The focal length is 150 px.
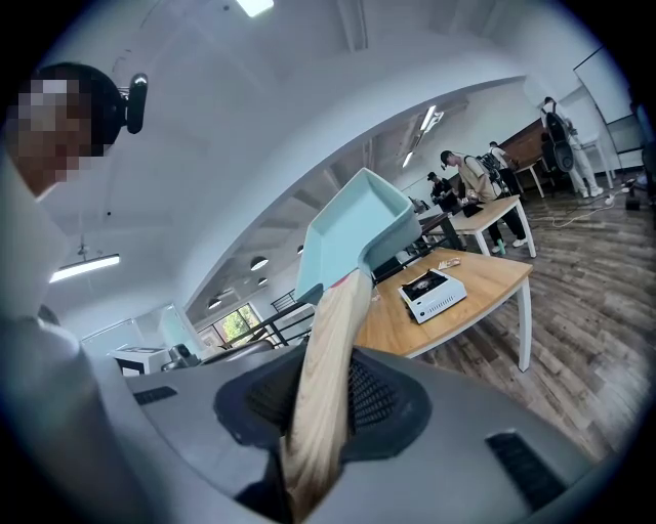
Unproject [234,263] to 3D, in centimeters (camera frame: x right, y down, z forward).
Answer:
(-339.8, -9.7, 514.1)

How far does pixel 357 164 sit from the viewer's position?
15.534ft

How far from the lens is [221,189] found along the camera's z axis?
181.1cm

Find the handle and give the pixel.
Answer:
[323,379]

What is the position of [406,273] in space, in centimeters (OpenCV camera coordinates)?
(68.6, 6.6, 125.9)

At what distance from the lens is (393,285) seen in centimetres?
123.3

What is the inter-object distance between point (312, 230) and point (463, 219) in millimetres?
2207

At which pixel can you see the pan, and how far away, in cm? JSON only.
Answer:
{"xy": [355, 230], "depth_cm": 20.9}

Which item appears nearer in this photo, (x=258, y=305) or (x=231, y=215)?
(x=231, y=215)

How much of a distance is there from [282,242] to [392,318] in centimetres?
651.9

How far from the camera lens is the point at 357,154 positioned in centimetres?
411.1

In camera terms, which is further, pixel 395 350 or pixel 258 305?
pixel 258 305

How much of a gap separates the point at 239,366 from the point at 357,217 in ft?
0.720

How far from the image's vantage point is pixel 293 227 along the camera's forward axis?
6.319m

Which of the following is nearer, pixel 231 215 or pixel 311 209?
pixel 231 215

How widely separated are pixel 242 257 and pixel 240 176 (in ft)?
13.915

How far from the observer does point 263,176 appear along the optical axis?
1.643 metres

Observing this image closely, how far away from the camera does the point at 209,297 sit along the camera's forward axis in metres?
4.728

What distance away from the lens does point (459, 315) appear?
0.492 meters
